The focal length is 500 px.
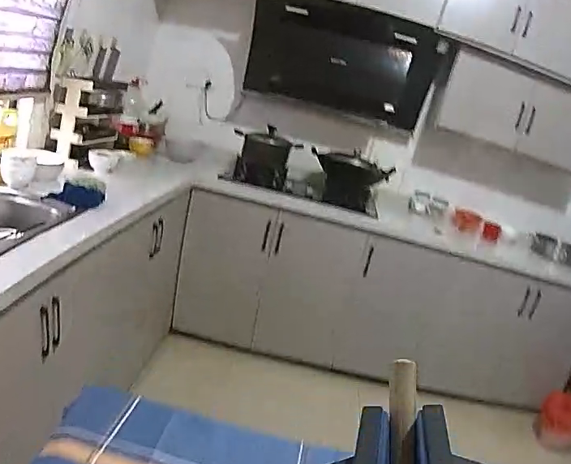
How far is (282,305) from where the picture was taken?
2.21 m

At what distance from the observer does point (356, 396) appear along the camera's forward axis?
6.990 feet

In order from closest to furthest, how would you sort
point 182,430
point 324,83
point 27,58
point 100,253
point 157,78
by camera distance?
point 182,430 < point 100,253 < point 27,58 < point 324,83 < point 157,78

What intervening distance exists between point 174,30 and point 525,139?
1.89 m

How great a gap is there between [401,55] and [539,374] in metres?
1.69

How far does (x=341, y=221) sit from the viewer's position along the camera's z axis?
2074 millimetres

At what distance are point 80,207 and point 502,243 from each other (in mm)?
1932

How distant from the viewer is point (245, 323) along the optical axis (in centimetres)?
225.7

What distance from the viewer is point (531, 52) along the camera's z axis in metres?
1.96

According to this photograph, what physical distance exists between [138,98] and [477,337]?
198.1 cm

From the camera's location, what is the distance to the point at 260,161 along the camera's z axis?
2.30 meters

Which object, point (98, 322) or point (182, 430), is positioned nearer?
point (182, 430)

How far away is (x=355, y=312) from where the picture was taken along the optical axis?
2.17 m

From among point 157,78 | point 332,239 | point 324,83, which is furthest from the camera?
point 157,78

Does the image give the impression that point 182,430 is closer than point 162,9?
Yes

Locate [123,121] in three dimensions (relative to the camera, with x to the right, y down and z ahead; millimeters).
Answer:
(-779, -525, 2241)

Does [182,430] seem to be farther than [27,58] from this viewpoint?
No

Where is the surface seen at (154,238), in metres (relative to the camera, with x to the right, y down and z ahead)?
(-0.477, 0.013, 1.769)

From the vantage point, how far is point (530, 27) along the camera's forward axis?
6.317ft

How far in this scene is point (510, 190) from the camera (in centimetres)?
247.8

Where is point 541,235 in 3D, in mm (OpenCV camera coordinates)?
(1357, -2, 2420)

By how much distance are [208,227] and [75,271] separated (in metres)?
1.01

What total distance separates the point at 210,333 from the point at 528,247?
1684mm
